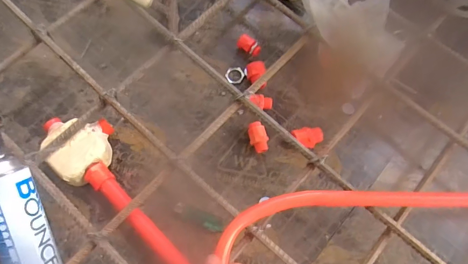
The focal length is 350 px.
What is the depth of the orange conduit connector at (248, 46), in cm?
63.8
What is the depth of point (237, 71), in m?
0.627
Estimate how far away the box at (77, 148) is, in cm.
55.4
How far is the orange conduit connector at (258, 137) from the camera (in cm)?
58.4
